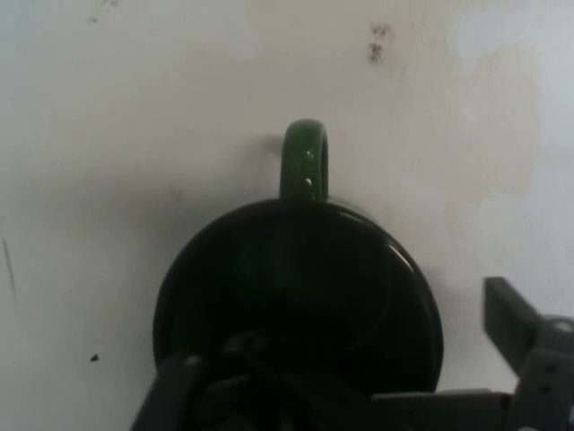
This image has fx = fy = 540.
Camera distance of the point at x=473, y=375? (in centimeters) I'd say 23.9cm.
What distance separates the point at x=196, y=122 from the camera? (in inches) The depth is 9.4in.
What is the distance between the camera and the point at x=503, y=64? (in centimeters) It's about 22.1cm away.
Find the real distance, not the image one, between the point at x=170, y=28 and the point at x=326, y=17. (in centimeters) Roughly 6.6cm.
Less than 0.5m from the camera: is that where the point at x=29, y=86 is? yes
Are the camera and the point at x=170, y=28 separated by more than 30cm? no
